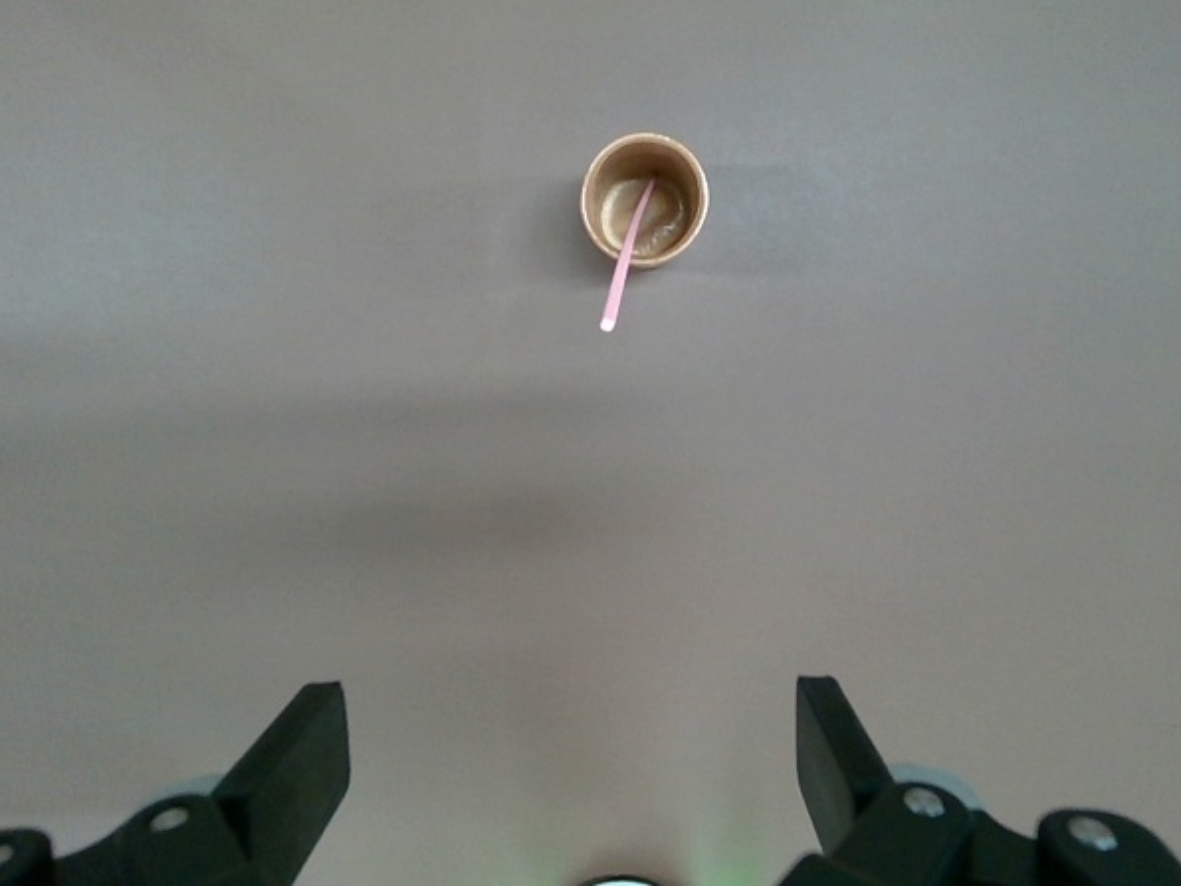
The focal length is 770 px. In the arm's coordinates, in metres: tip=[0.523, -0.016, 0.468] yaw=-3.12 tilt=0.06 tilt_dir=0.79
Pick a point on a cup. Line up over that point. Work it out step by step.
Cup: at (643, 157)
Where the gripper would land: (629, 395)
Gap right in the picture ≈ 0.013 m
Gap up in the picture ≈ 0.174 m
Picture right, in the arm's axes = (cos(yaw), sin(yaw)) = (cos(-3.12), sin(-3.12)) = (-1.000, -0.022)
Picture up, in the arm's axes = (-sin(yaw), cos(yaw)) = (0.022, -1.000)
Move = gap right × picture right + gap up × picture up = 0.013 × (-1.000, -0.022) + 0.174 × (0.022, -1.000) = (-0.009, -0.174) m
Goal = tip + move = (0.523, -0.016) + (-0.009, -0.174) = (0.514, -0.190) m
Length of the move = √((-0.009)² + (-0.174)²) = 0.174 m
Lined up already (within 0.02 m)? 0.174 ≥ 0.02, so no
